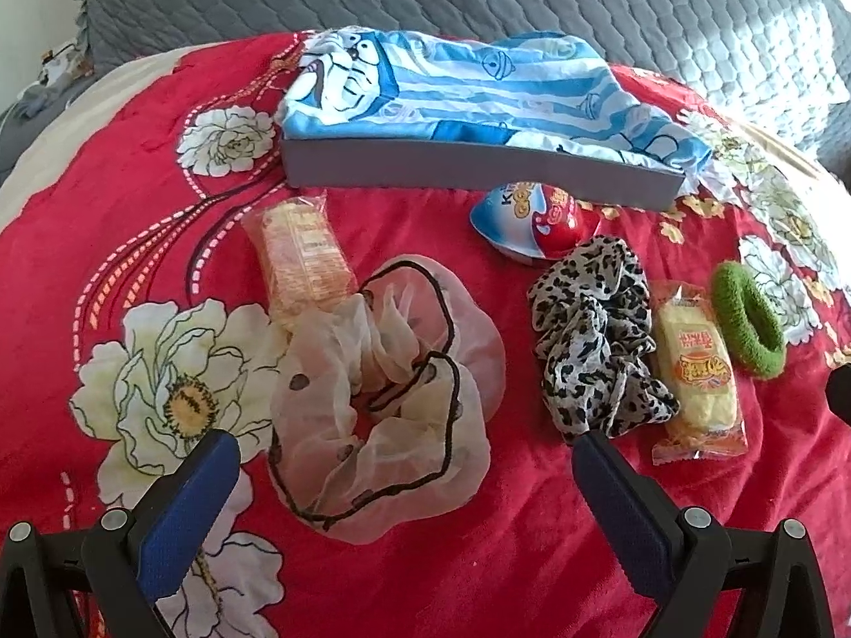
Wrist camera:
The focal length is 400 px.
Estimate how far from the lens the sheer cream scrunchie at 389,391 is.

0.159 meters.

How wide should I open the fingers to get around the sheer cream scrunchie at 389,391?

0.080 meters.

